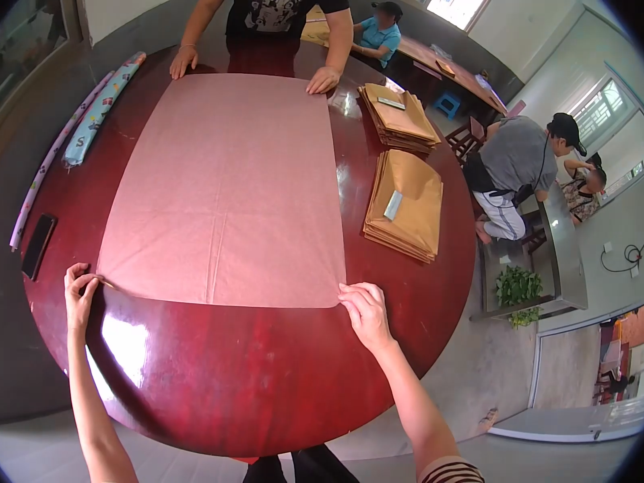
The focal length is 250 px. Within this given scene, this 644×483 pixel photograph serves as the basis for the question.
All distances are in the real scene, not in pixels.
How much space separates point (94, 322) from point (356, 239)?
0.56m

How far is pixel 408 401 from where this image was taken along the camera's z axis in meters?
0.33

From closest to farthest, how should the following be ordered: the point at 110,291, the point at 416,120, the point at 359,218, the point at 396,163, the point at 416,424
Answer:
the point at 416,424, the point at 110,291, the point at 359,218, the point at 396,163, the point at 416,120

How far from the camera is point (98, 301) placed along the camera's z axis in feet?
1.03

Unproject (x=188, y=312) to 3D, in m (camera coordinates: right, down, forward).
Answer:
(-0.229, 0.122, 0.370)

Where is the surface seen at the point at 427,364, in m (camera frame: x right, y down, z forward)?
(0.226, 0.258, 0.444)

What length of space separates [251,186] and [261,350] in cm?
32.2

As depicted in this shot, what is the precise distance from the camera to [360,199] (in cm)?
54.7

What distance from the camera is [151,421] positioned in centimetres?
26.5

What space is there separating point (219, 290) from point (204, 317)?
0.06 m

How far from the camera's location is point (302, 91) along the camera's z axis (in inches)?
26.56

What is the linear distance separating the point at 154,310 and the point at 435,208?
654 mm

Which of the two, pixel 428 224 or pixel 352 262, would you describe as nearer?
pixel 352 262

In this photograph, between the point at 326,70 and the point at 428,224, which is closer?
the point at 428,224

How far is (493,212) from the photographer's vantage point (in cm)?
115.5

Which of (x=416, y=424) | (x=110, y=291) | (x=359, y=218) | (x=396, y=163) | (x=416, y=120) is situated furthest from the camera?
(x=416, y=120)

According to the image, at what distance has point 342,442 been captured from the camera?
1.07 metres

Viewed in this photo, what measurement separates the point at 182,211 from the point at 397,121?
61.5 centimetres

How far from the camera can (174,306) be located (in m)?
0.36

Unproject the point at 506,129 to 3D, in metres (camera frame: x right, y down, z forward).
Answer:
(0.950, -0.571, 0.908)

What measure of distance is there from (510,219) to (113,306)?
171.0 cm

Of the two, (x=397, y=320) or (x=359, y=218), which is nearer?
(x=397, y=320)

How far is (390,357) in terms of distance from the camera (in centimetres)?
38.6
